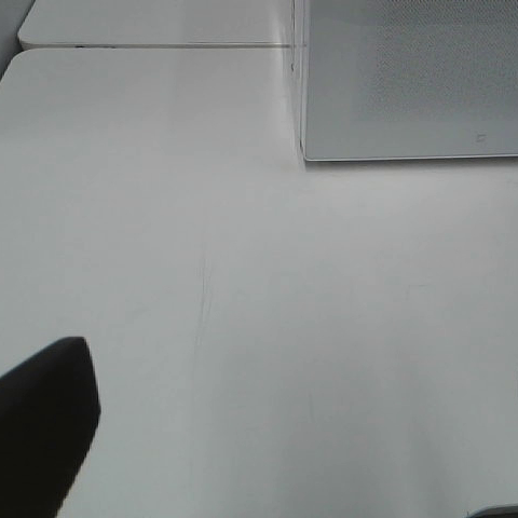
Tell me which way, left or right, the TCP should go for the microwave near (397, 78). Right
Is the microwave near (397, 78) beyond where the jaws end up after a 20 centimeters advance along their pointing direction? Yes
